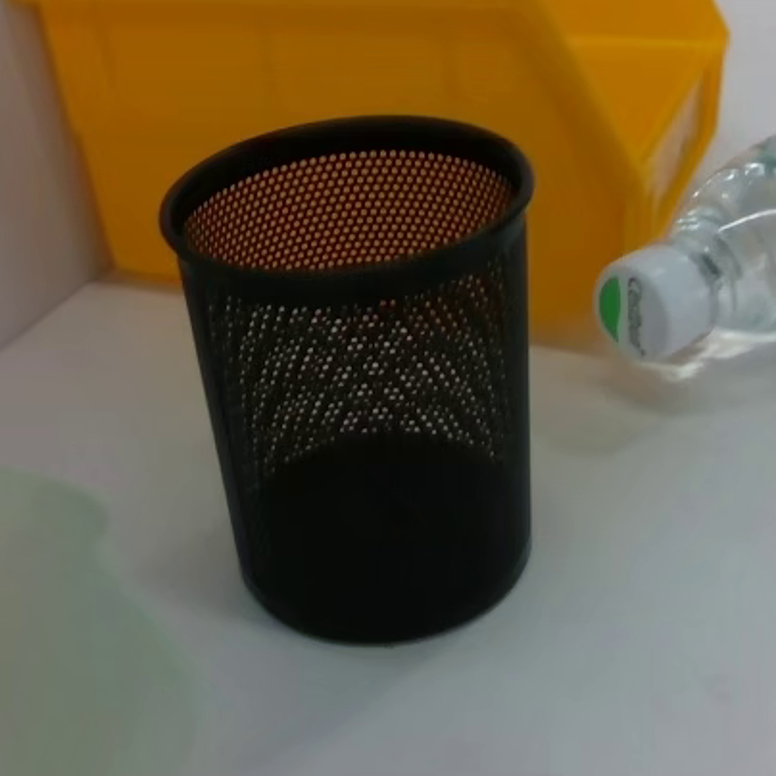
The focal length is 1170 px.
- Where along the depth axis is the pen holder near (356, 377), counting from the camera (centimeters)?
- roughly 24.9 centimeters
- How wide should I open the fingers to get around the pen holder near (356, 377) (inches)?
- roughly 3.0 inches
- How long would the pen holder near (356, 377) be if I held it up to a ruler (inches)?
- roughly 5.1 inches
